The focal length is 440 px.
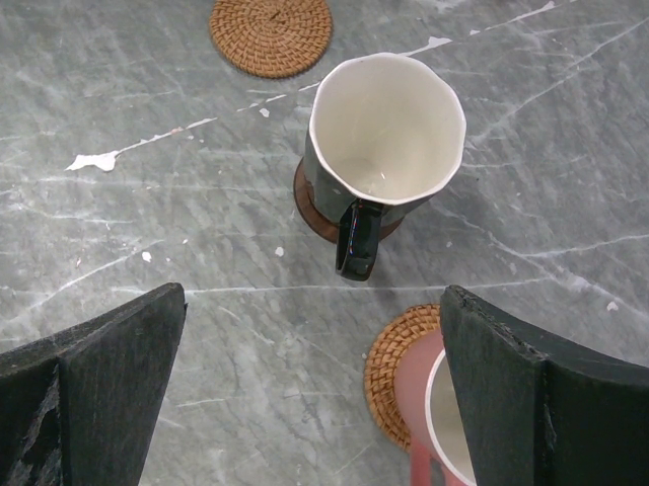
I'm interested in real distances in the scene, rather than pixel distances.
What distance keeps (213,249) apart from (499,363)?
0.26 m

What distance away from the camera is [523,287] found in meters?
0.34

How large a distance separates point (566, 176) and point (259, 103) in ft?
0.86

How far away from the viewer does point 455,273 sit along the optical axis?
0.34 m

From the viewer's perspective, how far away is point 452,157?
23.2cm

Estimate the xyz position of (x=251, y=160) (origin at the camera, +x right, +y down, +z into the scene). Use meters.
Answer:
(-0.056, -0.064, 0.339)

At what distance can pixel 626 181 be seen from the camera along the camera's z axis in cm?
37.0

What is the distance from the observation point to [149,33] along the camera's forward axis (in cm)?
35.1

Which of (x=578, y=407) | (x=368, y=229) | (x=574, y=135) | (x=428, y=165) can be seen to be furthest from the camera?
(x=574, y=135)

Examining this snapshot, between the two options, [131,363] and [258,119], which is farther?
[258,119]

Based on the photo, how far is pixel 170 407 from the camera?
298 millimetres

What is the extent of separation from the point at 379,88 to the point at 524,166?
177 mm

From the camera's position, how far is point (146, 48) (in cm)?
34.9

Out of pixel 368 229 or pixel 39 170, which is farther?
pixel 39 170

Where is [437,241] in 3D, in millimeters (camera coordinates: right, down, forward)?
(88, -1, 341)

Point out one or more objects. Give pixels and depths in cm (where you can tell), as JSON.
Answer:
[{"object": "pink cup", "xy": [418, 391], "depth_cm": 22.5}, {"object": "black cup", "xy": [386, 133], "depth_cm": 29.2}, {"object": "dark brown coaster", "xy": [308, 209]}, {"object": "woven coaster", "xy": [387, 365], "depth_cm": 31.5}]

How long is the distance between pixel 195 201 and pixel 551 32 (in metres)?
0.35

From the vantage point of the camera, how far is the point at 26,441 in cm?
7.4
